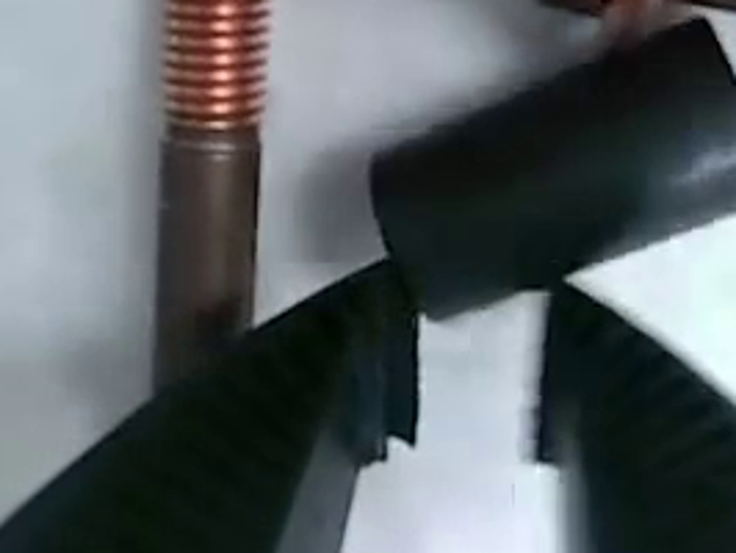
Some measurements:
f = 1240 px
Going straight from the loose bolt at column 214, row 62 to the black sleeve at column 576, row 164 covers 3.5cm.
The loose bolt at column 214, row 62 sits 11.7cm from the camera.
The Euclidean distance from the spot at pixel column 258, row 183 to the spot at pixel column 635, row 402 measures 4.4cm.
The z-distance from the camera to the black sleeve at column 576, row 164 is 11.4cm.
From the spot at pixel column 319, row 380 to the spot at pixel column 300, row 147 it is 2.6cm.
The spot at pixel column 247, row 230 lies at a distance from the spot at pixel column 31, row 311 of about 2.8cm.
